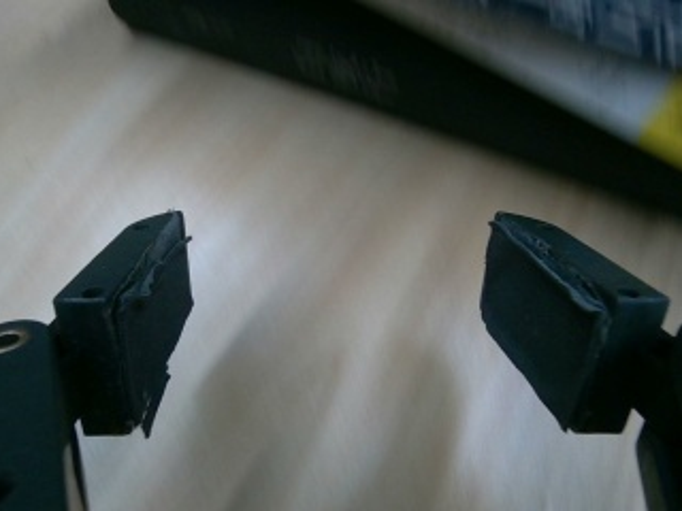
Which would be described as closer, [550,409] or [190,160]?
[550,409]

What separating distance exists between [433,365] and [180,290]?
0.214 ft

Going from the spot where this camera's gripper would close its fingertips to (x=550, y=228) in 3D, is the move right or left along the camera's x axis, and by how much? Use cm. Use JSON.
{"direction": "right", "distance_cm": 3.9}

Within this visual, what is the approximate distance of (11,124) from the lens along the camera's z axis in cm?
14.4

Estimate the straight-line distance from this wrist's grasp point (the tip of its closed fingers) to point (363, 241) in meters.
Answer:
0.023

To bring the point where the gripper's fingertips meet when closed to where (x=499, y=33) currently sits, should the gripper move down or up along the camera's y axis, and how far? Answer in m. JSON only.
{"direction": "up", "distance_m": 0.052}

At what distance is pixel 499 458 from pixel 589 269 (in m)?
0.054

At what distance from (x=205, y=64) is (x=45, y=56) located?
0.060 metres

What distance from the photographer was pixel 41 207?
130 millimetres

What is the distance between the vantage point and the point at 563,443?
0.370ft

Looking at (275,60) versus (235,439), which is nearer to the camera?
(235,439)

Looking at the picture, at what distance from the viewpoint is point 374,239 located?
13.4 cm

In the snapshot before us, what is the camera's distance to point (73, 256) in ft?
0.403

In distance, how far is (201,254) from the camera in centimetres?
12.7

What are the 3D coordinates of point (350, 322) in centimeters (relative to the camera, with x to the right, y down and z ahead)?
(0.2, 1.7, 12.1)

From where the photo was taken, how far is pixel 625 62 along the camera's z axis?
99 millimetres

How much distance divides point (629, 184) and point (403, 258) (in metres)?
0.069

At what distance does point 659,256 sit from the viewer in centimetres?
14.1

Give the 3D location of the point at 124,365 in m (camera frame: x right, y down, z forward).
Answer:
(-0.033, 0.017, 0.068)

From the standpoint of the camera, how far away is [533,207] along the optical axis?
0.476 ft

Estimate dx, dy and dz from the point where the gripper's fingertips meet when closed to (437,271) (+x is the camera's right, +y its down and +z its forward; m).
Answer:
(0.025, 0.002, 0.019)

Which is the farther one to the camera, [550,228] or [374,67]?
[374,67]

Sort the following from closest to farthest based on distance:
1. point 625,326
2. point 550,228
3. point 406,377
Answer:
point 625,326 → point 550,228 → point 406,377

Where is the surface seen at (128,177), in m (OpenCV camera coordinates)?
(-0.065, -0.024, 0.137)

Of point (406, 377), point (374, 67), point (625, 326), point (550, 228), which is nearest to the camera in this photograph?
point (625, 326)

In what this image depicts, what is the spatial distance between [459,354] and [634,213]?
0.075 m

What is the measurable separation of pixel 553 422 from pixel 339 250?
6.8 centimetres
